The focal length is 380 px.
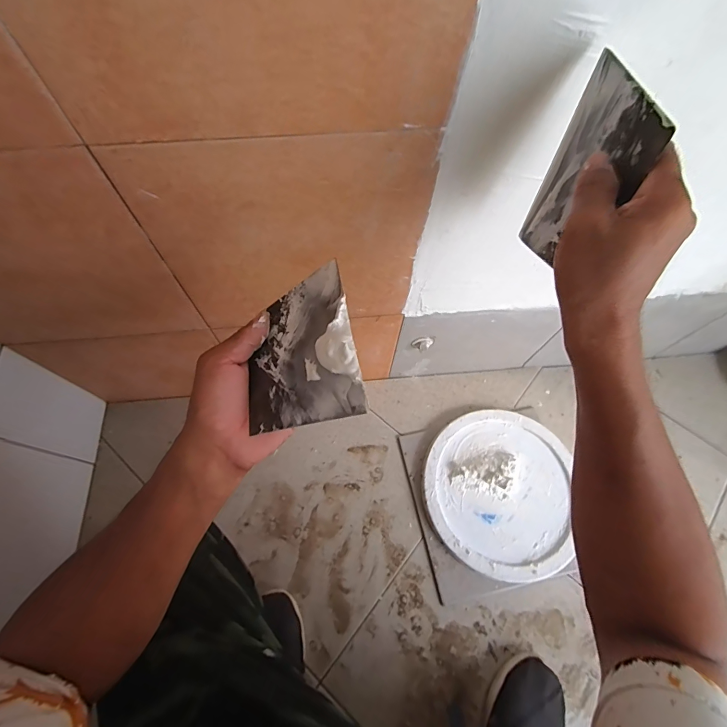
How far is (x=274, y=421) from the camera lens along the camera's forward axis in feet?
0.888

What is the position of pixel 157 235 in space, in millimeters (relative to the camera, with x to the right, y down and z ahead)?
(-210, -130, 372)

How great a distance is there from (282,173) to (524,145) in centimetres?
21.4

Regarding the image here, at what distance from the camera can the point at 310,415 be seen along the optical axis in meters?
0.258

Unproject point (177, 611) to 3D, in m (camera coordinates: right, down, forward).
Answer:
(-0.169, 0.225, 0.342)

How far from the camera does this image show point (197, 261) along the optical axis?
1.376 ft

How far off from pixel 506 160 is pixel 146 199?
0.329 m

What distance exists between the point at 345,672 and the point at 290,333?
2.053 feet

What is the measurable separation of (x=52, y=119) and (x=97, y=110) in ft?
0.119

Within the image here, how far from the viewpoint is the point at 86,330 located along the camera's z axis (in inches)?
20.68

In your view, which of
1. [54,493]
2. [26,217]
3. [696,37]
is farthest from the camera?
[54,493]

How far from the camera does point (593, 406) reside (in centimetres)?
27.2

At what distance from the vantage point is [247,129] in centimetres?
28.8

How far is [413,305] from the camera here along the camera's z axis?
560 millimetres

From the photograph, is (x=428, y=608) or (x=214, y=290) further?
(x=428, y=608)

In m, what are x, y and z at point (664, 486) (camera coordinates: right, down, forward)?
(0.201, 0.082, 0.258)

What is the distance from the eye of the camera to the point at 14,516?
0.569 metres

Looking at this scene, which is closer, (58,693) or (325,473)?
(58,693)

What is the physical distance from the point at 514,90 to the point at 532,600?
0.752 metres

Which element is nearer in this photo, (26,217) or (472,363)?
(26,217)

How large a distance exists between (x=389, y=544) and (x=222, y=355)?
0.563 meters

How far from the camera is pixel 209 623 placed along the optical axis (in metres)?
0.355

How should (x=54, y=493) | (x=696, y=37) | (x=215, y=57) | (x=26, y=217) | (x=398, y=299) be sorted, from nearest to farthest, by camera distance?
(x=215, y=57), (x=696, y=37), (x=26, y=217), (x=398, y=299), (x=54, y=493)
